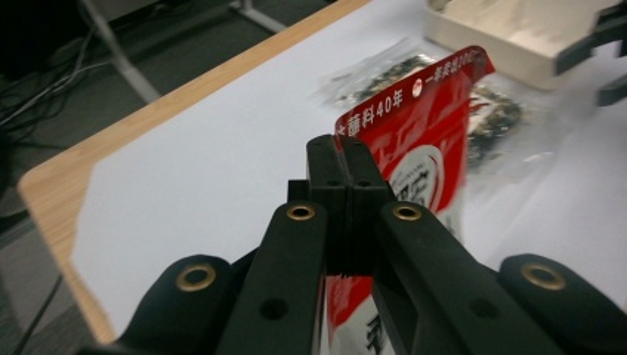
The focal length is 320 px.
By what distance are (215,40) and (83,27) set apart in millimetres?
701

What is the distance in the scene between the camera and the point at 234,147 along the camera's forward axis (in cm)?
39.9

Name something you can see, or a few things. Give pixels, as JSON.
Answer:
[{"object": "red bag", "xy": [429, 139]}]

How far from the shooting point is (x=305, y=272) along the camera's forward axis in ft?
0.195

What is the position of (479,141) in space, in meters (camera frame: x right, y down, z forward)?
(0.193, -0.042, 0.370)

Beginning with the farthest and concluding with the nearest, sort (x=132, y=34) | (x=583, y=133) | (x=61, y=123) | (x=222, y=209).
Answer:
1. (x=132, y=34)
2. (x=61, y=123)
3. (x=583, y=133)
4. (x=222, y=209)

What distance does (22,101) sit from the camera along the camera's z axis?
4.962 feet

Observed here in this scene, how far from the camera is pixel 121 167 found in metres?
0.385

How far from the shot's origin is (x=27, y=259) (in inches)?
42.25

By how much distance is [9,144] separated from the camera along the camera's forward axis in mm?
1356

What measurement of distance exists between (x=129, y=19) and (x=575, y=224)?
7.425 ft

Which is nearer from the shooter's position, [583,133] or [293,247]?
[293,247]

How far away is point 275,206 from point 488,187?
23.4 centimetres

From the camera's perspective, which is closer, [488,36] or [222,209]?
[222,209]

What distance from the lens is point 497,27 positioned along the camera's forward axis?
20.03 inches

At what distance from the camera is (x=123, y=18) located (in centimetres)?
184.5

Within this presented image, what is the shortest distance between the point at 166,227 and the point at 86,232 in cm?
8.5

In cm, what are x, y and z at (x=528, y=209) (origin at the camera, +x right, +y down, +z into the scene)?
(22.5, 3.3, 33.3)
